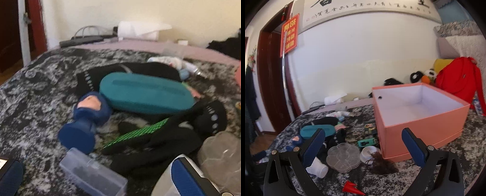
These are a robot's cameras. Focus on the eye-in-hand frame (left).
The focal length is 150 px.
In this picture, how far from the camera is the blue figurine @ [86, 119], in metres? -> That's 0.219 metres.
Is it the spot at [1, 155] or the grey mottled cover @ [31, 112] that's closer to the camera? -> Going with the spot at [1, 155].
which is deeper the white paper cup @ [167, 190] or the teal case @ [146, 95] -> The teal case is further away.
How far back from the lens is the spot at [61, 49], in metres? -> It's 0.541 metres away.
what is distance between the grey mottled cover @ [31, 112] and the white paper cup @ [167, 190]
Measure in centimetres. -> About 25.6 centimetres apart.
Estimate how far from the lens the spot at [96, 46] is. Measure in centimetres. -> Depth: 57.2 centimetres.
